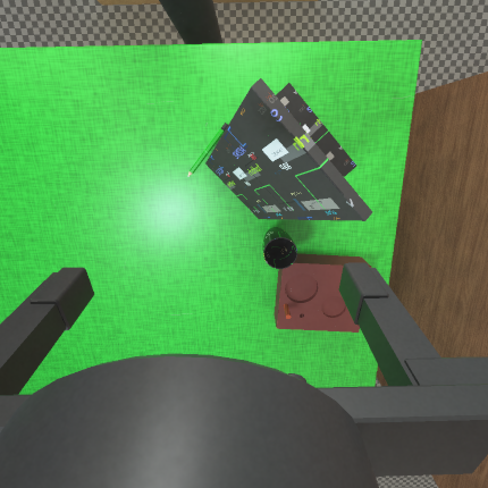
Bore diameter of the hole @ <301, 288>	2 inches
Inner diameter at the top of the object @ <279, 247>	2 inches
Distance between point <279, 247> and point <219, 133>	8 inches
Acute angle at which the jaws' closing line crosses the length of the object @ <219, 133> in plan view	51 deg
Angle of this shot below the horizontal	69 deg
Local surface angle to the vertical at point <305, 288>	90 deg
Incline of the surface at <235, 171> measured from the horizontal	68 deg
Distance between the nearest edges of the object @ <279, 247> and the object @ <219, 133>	6 inches
